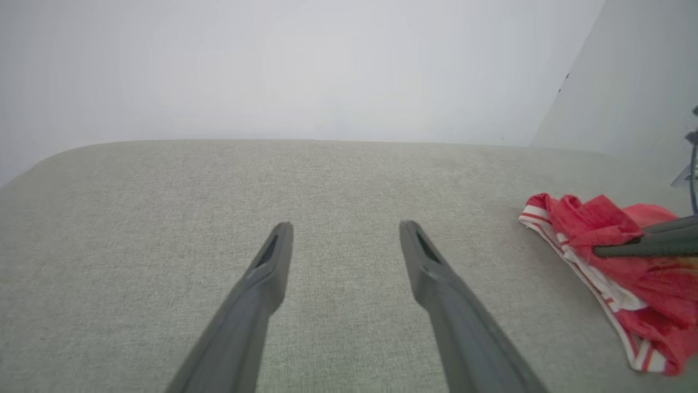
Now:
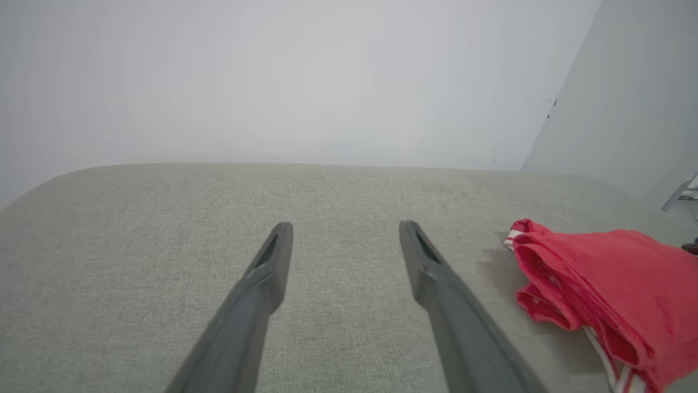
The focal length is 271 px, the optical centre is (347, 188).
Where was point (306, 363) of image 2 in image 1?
[320, 341]
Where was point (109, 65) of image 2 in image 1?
[100, 36]
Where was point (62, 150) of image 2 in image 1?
[58, 128]
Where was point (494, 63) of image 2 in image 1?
[507, 33]
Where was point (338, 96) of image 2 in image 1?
[342, 68]
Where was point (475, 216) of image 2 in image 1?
[488, 192]
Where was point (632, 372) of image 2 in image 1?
[652, 347]
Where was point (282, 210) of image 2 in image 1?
[288, 186]
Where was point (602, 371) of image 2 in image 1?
[620, 347]
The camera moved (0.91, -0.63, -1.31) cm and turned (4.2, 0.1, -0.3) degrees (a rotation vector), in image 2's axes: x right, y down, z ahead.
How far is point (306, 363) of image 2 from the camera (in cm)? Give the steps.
In image 1: (320, 341)
Lens distortion: small
Corrected for the turn = (320, 341) rotated by (-4.2, -0.1, 0.3) degrees = (317, 368)
Parallax in x = 317 - 306 = 11 px
Pixels from centre = 317 - 347 = -30 px
Depth = (focal length × move right - pixels from centre × move ahead) / parallax = (271 × 0.91 - (-30) × (-1.31)) / 11 = (246.61 - 39.3) / 11 = 207.31 / 11 = 18.8 cm
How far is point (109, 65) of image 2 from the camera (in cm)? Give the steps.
In image 1: (100, 36)
Lens distortion: too large to triangulate
Depth by eye ≈ 44.7 cm
